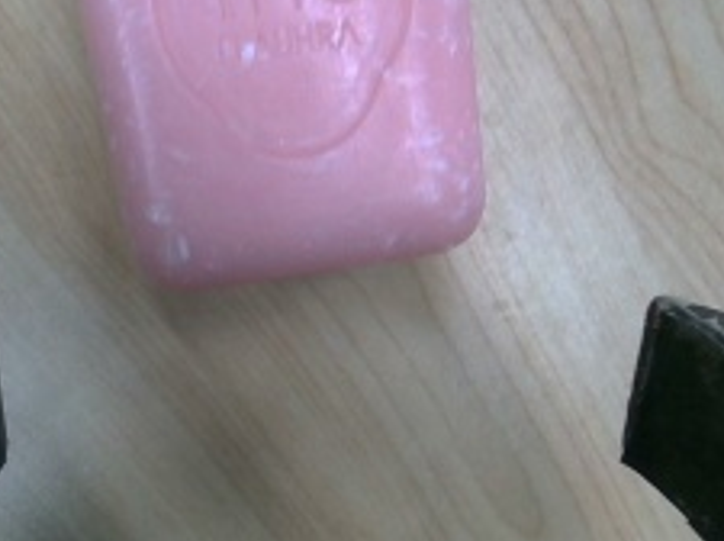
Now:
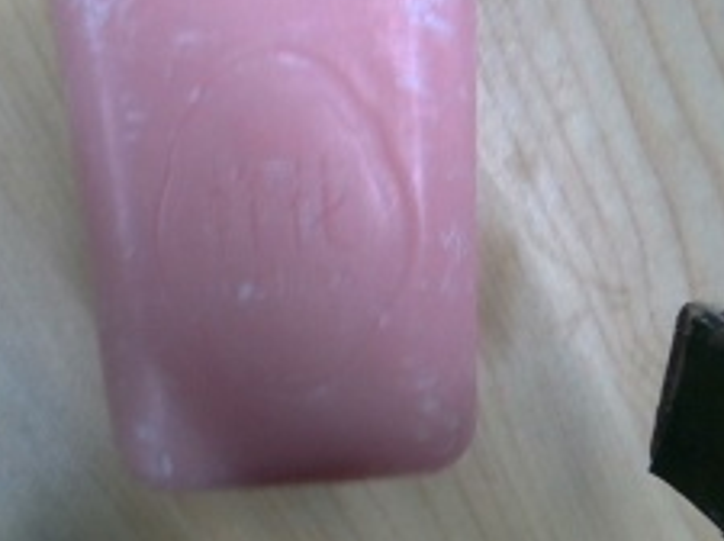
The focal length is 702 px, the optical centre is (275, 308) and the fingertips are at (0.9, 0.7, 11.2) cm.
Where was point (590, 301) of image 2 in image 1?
[580, 104]
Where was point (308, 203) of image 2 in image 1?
out of view
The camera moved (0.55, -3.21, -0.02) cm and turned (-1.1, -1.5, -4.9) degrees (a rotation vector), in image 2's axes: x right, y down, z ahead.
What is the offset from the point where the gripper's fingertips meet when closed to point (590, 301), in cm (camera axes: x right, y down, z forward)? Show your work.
In image 1: (580, 104)
Lens distortion: small
Corrected for the turn = (580, 104) rotated by (1.1, 1.5, 4.9) degrees = (621, 115)
Parallax in y = 115 - 301 = -186 px
Pixels from centre = 115 - 308 = -193 px
Depth = (focal length × move down - pixels from centre × move ahead) / parallax = (702 × (-3.21) - (-193) × (-0.02)) / (-186) = (-2253.42 - 3.86) / (-186) = -2257.28 / (-186) = 12.1 cm
Right of the camera = (x - centre x) × depth / focal length = (590 - 275) × 12.1 / 702 = 5.4 cm
Down from the camera = (y - centre y) × depth / focal length = (301 - 308) × 12.1 / 702 = -0.1 cm
From the fingertips = (right, down, depth) - fingertips = (5.4, -0.1, 12.1) - (0.9, 0.7, 11.2) = (4.5, -0.8, 0.9) cm
Between the fingers? maybe
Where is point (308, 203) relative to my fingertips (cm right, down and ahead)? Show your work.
In image 1: out of view, so can't triangulate
Depth by eye ≈ 8.4 cm
Right of the camera = (x - centre x) × depth / focal length = (308 - 275) × 8.4 / 702 = 0.4 cm
Down from the camera = (y - centre y) × depth / focal length = (203 - 308) × 8.4 / 702 = -1.3 cm
From the fingertips = (right, down, depth) - fingertips = (0.4, -1.3, 8.4) - (0.9, 0.7, 11.2) = (-0.5, -2.0, -2.8) cm
Between the fingers? no
